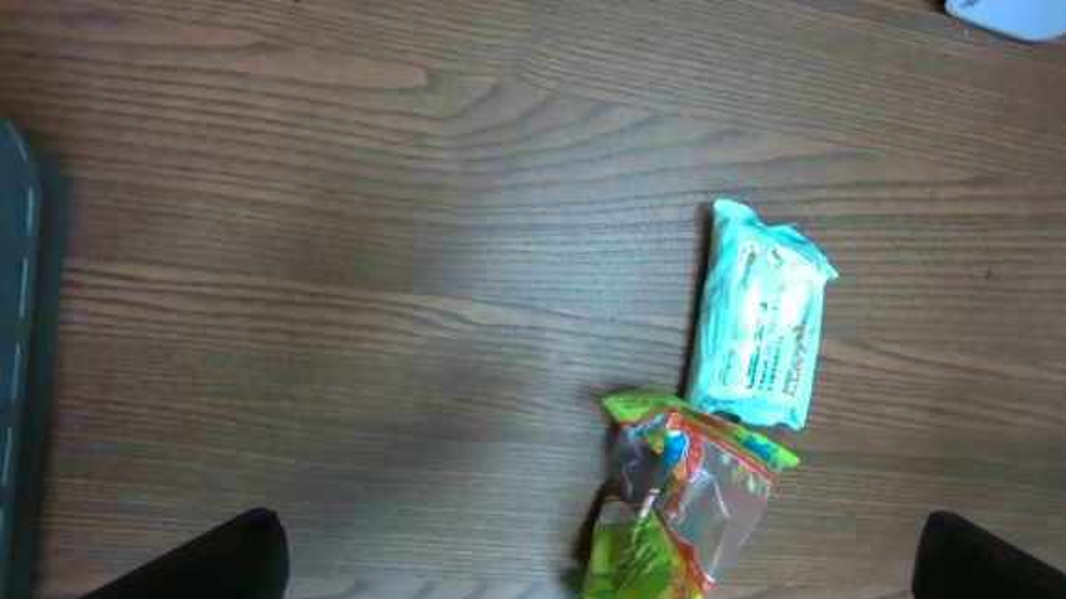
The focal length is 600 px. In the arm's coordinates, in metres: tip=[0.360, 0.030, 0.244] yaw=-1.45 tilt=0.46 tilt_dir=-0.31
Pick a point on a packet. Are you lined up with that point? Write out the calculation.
Packet: at (751, 371)
Where the gripper would land: (499, 375)
Offset right in the image ≈ 0.141 m
Offset up in the image ≈ 0.004 m
Image right, in the arm's axes = (cos(yaw), sin(yaw)) = (cos(-1.45), sin(-1.45)) = (0.121, -0.993)
Image up, in the arm's axes = (-sin(yaw), cos(yaw)) = (0.993, 0.121)
Move = offset right × image right + offset up × image up = 0.141 × (0.121, -0.993) + 0.004 × (0.993, 0.121) = (0.021, -0.140) m
Goal = tip + move = (0.360, 0.030) + (0.021, -0.140) = (0.381, -0.110) m
Length of the move = √(0.021² + (-0.140)²) = 0.142 m
Lined up (within 0.02 m)? 0.142 ≥ 0.02, so no
